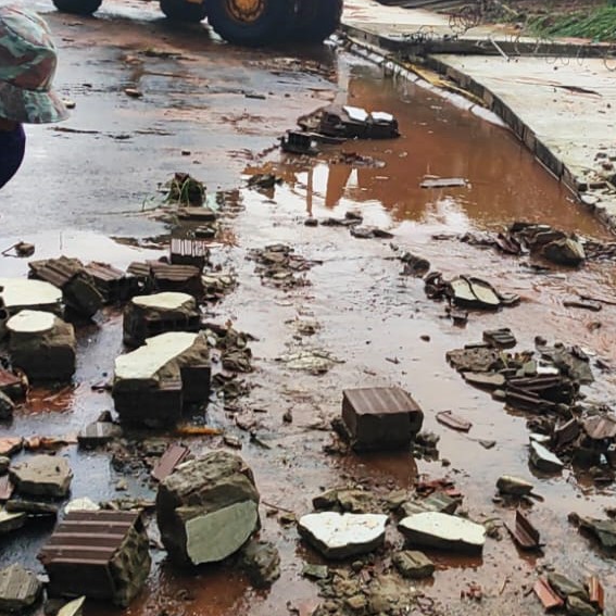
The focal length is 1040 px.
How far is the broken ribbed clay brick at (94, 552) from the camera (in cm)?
265.6
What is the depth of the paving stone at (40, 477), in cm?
314.1
